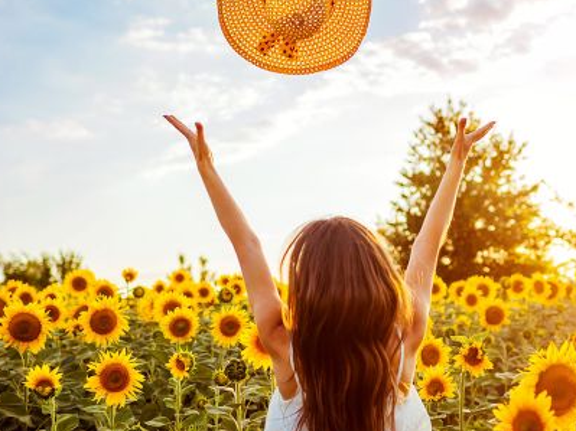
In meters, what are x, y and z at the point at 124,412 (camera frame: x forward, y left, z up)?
(4.89, 1.00, -1.21)

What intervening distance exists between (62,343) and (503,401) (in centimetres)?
377

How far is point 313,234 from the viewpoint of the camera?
3309 millimetres

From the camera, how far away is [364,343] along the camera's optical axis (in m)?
3.16

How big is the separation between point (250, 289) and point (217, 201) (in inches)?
17.4

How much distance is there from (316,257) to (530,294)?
714cm

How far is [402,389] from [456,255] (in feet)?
64.3

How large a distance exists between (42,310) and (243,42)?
2.68m

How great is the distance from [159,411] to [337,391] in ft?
8.92

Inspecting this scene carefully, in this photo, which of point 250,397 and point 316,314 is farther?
point 250,397

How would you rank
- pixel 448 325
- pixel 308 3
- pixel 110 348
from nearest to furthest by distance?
pixel 308 3 → pixel 110 348 → pixel 448 325

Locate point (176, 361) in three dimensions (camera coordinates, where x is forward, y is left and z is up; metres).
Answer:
(4.97, 0.69, -0.91)

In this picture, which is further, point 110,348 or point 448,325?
point 448,325

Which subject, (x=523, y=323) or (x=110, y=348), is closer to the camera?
(x=110, y=348)

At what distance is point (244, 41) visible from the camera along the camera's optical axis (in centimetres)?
434

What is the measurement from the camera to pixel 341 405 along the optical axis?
10.3ft

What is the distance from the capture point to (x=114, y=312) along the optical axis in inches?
238

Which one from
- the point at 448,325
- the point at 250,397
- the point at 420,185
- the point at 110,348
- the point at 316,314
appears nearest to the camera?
the point at 316,314

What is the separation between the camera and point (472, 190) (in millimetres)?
22414

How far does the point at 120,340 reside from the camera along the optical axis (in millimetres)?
7004

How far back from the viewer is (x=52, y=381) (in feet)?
15.3

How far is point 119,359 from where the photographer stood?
4.80 meters

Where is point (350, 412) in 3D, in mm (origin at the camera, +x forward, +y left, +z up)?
(3171, -253, -802)
